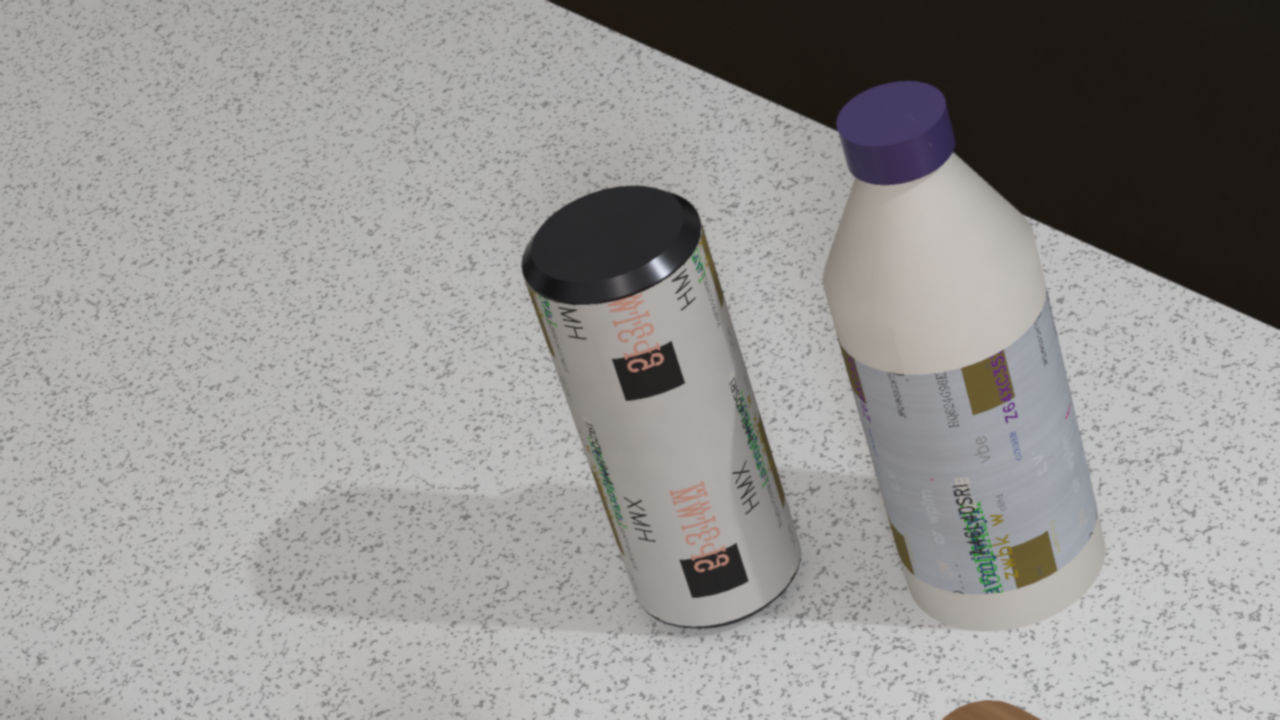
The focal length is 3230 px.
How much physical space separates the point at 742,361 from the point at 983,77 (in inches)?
14.41

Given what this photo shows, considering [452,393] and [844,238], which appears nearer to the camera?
[844,238]

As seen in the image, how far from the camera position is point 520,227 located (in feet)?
3.854

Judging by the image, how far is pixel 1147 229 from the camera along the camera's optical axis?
124.2 cm

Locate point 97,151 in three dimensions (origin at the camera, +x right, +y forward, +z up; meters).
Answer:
(-0.218, 1.297, 0.084)

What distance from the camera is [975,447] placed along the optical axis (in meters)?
0.901

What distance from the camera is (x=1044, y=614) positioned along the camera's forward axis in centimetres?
94.0

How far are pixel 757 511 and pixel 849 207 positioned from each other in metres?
0.114

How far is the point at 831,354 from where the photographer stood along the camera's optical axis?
3.502ft

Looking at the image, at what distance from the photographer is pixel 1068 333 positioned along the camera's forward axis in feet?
3.424

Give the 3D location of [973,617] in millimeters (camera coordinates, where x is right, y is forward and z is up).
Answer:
(97, 942, -75)

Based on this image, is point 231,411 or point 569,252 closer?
point 569,252

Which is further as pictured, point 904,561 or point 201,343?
point 201,343

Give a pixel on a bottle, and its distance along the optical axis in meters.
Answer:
(957, 374), 0.885 meters

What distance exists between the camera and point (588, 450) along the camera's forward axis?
37.25 inches

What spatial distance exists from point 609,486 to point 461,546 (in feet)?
0.345

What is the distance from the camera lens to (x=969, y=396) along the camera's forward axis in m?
0.890

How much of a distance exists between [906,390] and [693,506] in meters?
0.084
